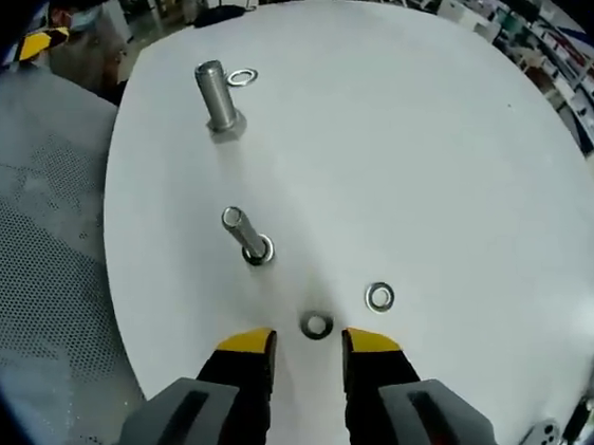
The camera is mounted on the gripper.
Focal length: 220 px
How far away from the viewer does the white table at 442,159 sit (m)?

about 0.168 m

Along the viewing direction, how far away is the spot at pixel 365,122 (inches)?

about 7.1 in

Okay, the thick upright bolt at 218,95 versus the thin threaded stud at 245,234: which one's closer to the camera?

the thin threaded stud

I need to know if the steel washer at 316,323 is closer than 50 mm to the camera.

no

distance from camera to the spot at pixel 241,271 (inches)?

about 5.4 in

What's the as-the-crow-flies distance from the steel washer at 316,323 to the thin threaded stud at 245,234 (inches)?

about 2.9 in

